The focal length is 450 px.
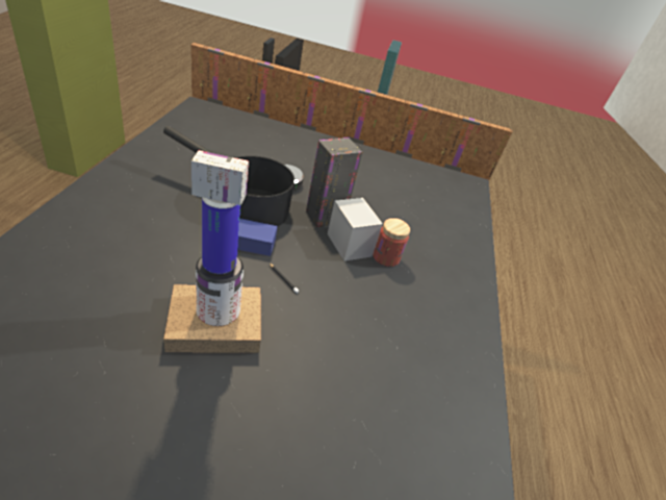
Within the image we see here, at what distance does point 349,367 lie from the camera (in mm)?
795

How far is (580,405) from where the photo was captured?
78.11 inches

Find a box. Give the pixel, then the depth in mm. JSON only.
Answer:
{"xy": [211, 336], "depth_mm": 746}

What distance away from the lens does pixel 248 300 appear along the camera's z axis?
2.689 ft

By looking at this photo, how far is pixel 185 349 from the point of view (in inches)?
29.55

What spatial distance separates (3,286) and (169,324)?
0.310m

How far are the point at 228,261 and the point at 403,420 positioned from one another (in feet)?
1.241

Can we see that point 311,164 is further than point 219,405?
Yes

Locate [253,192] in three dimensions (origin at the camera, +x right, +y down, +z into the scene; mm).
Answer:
(-199, -144, 1131)

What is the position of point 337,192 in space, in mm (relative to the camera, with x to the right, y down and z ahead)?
(10, -132, 1031)

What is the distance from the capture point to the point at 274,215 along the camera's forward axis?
39.99 inches

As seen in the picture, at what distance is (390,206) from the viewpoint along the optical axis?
47.39 inches

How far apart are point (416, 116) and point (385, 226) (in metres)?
0.568

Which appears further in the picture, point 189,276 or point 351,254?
point 351,254

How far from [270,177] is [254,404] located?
1.929ft

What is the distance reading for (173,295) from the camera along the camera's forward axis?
31.36 inches

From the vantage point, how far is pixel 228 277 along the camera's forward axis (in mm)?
702

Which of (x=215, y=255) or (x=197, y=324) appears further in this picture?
(x=197, y=324)

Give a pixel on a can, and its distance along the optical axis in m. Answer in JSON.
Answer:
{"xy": [220, 235], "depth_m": 0.650}
